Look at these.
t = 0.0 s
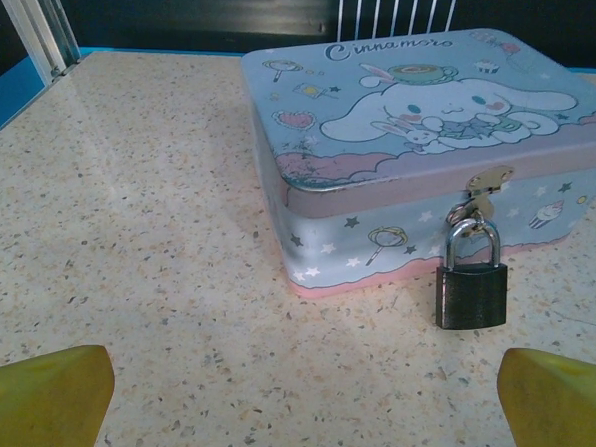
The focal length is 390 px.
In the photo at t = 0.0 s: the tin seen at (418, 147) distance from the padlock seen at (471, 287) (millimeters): 68
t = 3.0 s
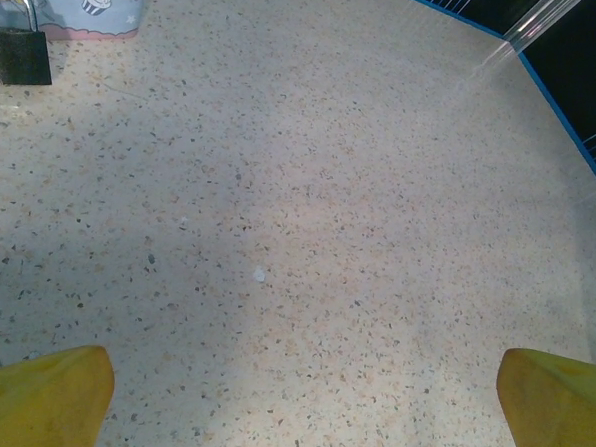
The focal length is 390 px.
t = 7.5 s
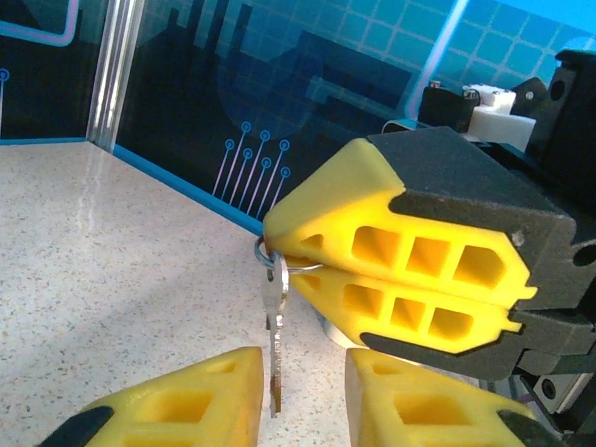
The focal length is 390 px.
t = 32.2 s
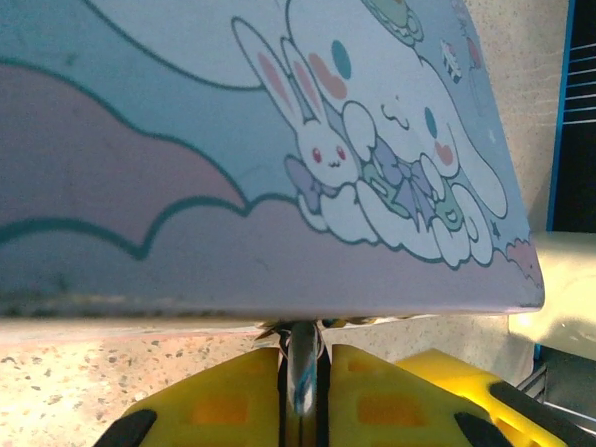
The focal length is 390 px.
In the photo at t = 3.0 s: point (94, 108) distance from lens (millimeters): 237
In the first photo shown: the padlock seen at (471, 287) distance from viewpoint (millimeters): 175
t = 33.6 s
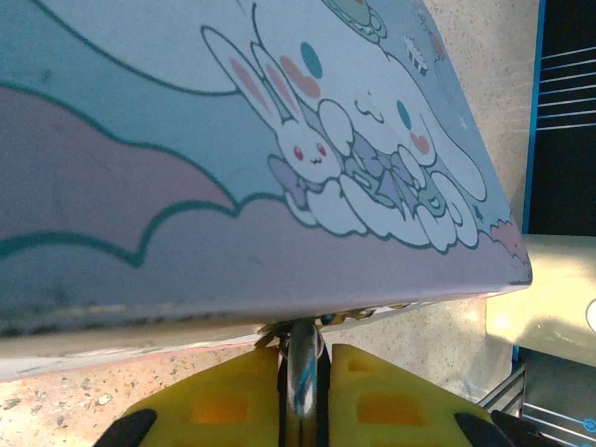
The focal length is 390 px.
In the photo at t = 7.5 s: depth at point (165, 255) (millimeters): 454
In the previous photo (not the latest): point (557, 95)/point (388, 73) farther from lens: point (557, 95)
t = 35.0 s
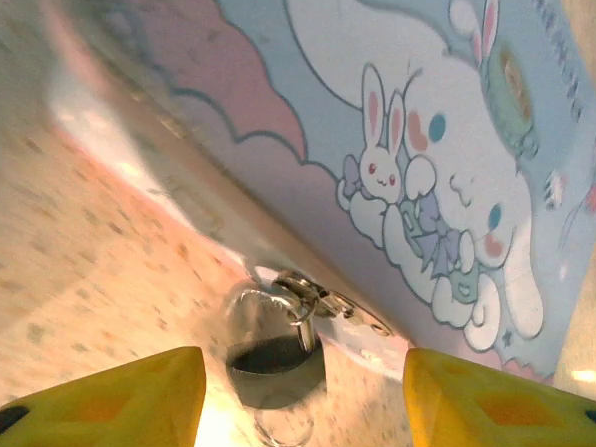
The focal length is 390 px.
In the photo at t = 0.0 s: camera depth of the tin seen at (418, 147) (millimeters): 162
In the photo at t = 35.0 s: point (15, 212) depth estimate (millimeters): 105
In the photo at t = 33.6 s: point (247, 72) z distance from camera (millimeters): 66
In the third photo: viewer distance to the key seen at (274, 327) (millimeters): 96
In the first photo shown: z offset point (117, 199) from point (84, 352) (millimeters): 167
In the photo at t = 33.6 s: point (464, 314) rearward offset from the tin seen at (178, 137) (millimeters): 355
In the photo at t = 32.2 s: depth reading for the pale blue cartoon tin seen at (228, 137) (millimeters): 57
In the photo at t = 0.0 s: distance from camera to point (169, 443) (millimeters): 151
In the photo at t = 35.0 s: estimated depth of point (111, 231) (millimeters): 120
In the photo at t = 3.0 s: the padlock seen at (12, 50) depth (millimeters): 205
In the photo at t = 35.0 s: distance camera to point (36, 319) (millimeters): 108
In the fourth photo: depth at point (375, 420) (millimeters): 67
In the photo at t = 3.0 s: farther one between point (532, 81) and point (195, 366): point (532, 81)
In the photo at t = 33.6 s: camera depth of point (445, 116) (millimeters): 122
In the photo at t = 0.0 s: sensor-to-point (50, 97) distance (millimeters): 346
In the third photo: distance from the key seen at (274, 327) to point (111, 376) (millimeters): 248
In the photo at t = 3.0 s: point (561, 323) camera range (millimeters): 378
